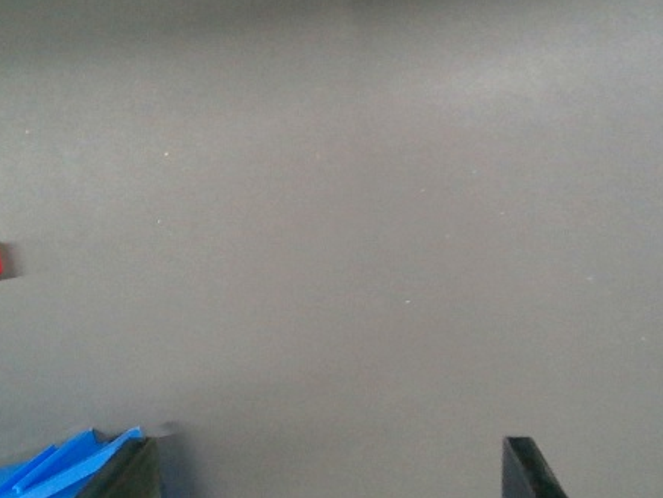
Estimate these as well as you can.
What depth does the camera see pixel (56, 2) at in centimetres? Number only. 60
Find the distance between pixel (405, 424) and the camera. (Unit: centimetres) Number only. 62
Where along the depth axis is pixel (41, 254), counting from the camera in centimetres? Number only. 63
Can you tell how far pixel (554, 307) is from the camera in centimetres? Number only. 60
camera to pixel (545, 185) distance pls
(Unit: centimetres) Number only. 59
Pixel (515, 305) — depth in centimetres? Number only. 60
